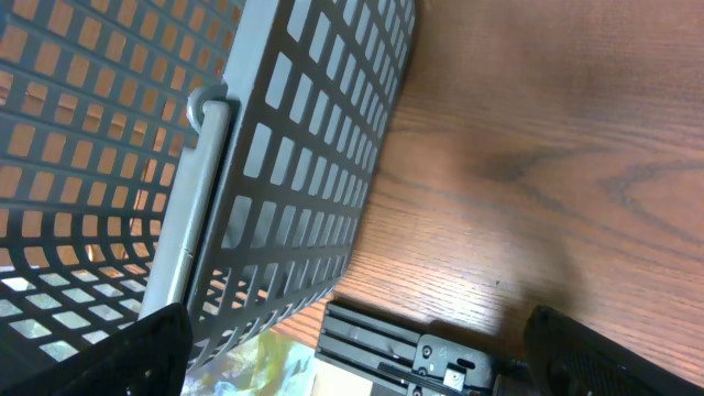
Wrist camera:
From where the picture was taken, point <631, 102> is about 318 millimetres away.
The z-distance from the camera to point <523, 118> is 351 millimetres.
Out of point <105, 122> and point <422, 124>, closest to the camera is point <105, 122>.
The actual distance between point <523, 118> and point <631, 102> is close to 90 millimetres.
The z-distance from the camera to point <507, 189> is 347 millimetres.
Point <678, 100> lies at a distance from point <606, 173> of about 83 millimetres.
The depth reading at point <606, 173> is 318 millimetres.
